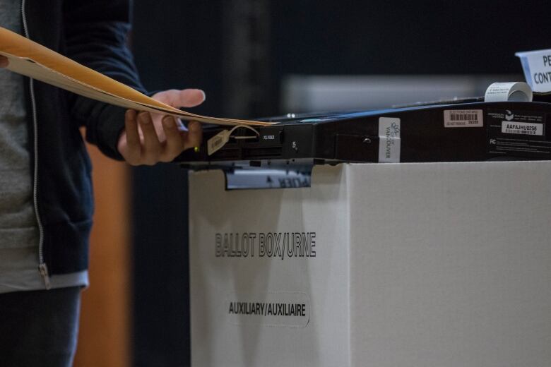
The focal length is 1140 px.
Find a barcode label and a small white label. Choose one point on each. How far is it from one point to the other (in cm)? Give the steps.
Barcode label: at (522, 128), depth: about 147.8 cm
Small white label: at (388, 140), depth: about 141.7 cm
Offset in the image plane: about 18.0 cm
Depth offset = 147.8 - 141.7 = 6.1 cm
Total distance = sqrt(offset in the image plane^2 + depth offset^2) = sqrt(18.0^2 + 6.1^2) = 19.0 cm
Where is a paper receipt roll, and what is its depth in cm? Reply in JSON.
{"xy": [508, 92], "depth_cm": 148.5}
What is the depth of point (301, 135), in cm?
138.4
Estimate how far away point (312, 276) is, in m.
1.445
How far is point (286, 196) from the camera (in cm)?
149.3
